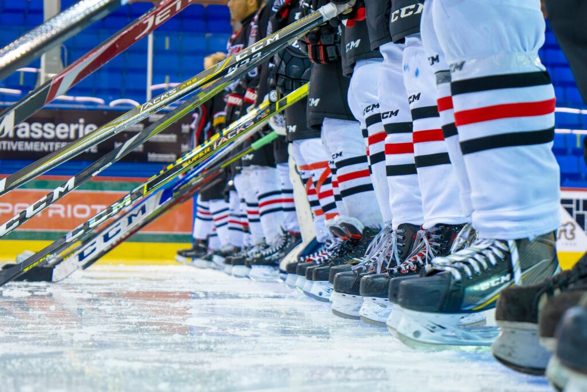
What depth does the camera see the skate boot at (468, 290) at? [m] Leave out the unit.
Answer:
1.534
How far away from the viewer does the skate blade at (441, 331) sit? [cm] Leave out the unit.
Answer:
153.7
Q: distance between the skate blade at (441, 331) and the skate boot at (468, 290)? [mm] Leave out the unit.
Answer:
73
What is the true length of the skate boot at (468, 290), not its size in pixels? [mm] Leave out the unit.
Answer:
282
